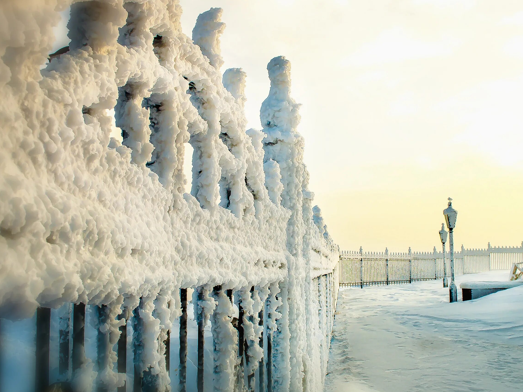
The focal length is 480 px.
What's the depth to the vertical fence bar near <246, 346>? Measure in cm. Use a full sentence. The depth of the vertical fence bar near <246, 346> is 159.8 cm.
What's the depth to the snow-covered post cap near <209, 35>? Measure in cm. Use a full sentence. The depth of the snow-covered post cap near <209, 35> is 140.5 cm.
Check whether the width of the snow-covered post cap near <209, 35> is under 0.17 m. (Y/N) Y
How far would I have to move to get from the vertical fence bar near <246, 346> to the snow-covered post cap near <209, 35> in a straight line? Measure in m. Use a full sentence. Measured in 3D, the distance from the vertical fence bar near <246, 346> to the snow-covered post cap near <209, 35> is 1.001 m.
